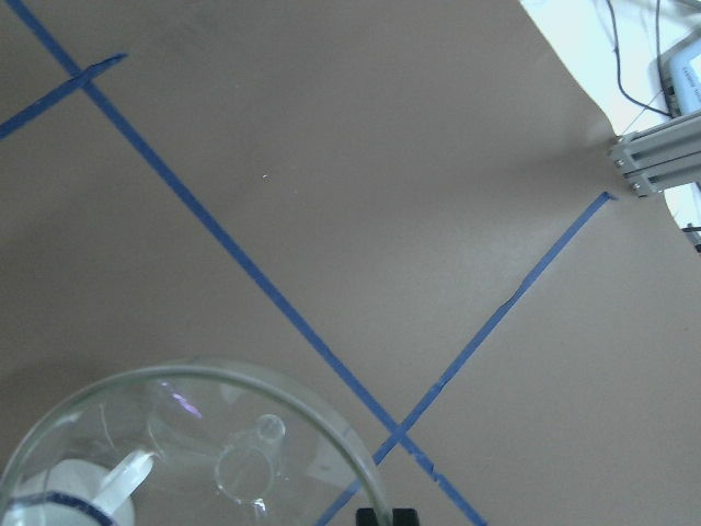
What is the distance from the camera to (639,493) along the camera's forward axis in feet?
1.746

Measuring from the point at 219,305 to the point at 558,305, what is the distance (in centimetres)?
33.5

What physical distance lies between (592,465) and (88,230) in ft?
1.703

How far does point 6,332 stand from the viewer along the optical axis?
369mm

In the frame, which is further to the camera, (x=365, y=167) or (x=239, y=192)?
(x=365, y=167)

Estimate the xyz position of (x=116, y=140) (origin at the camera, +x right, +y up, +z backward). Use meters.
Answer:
(-0.186, 0.099, -0.404)

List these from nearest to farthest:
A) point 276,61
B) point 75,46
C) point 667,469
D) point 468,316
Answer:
point 75,46
point 276,61
point 468,316
point 667,469

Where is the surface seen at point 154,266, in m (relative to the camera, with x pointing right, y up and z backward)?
(-0.155, -0.001, -0.404)

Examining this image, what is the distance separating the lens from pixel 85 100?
1.311 ft

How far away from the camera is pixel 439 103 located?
1.630ft

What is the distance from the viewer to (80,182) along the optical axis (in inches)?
15.47

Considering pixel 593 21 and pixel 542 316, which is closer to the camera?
pixel 542 316

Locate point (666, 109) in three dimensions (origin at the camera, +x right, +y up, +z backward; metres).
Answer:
(0.454, 0.224, -0.727)

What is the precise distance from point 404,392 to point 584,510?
233 millimetres

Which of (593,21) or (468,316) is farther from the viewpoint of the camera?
(593,21)

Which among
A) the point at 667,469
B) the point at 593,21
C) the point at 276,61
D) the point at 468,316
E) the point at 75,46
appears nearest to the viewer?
the point at 75,46

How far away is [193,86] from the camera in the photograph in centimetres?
42.5

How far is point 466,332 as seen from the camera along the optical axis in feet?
1.591

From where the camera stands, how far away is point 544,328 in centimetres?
51.2

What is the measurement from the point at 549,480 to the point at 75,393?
1.426ft

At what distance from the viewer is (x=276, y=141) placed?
1.456ft

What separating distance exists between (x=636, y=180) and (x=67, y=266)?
0.552 metres

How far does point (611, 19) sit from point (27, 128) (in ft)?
2.406
